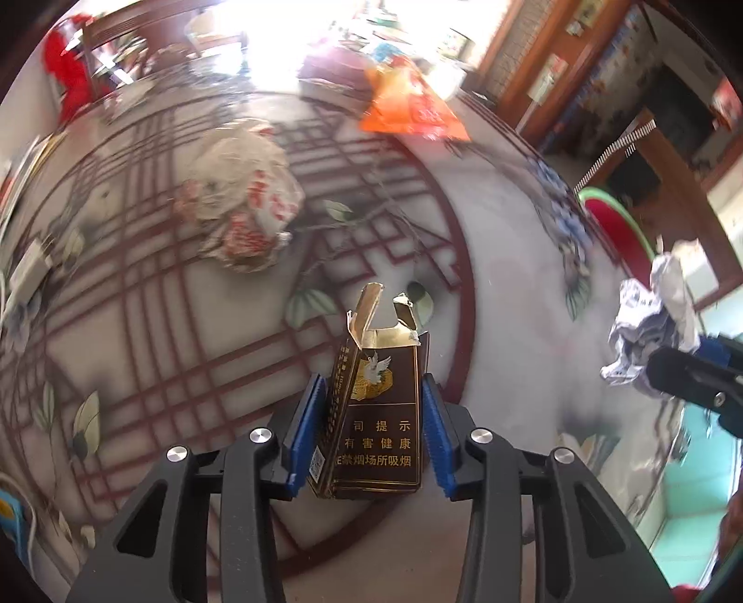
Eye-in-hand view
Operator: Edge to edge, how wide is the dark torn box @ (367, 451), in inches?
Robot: To grasp the dark torn box @ (367, 451), the gripper must open about 1.4 inches.
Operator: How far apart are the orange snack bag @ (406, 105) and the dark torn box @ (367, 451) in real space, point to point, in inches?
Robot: In the real scene, the orange snack bag @ (406, 105) and the dark torn box @ (367, 451) are separated by 10.4 inches, point to point.
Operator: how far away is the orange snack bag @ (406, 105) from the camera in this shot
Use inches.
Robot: Measured from the camera, the orange snack bag @ (406, 105) is 8.1 inches away.
